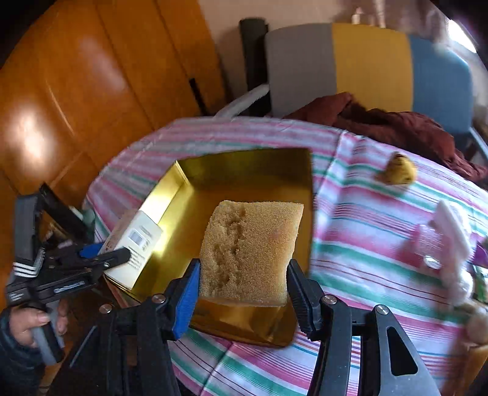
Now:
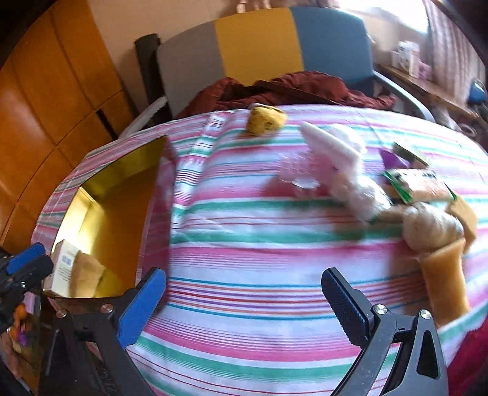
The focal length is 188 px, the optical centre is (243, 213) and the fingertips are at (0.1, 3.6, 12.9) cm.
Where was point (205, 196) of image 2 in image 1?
[346, 239]
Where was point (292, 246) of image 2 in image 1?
[407, 315]
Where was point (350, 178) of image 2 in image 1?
[458, 269]
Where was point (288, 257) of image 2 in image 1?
[402, 323]
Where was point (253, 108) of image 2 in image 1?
[398, 158]
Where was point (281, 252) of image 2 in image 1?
[399, 318]
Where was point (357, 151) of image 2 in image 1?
[468, 243]
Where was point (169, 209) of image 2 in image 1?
[310, 242]
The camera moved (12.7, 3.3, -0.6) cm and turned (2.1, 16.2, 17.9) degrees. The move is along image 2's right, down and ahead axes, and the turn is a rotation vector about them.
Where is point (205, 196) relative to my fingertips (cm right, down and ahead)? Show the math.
Same point in image 1: (346, 239)
Lens distortion: too large to triangulate
Estimated depth ≈ 25.3 cm
Right of the camera = (x − centre x) × depth ÷ focal length = (205 − 243) × 25.3 ÷ 188 = -5.1 cm
Down from the camera = (y − centre y) × depth ÷ focal length = (196 − 213) × 25.3 ÷ 188 = -2.3 cm
Offset = (right, down, depth) − fingertips = (-5.1, -2.3, 25.3) − (0.1, 3.6, 12.9) = (-5.2, -5.9, 12.4) cm
If I closed now, would that point be between the fingertips? no
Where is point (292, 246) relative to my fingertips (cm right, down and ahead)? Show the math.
Same point in image 1: (407, 315)
Lens distortion: too large to triangulate
Estimated depth ≈ 18.5 cm
Right of the camera ≈ 5.0 cm
Down from the camera ≈ 3.4 cm
Offset = (right, down, depth) − fingertips = (5.0, 3.4, 18.5) − (0.1, 3.6, 12.9) = (4.9, -0.2, 5.6) cm
If I closed now, would that point be between the fingertips? no
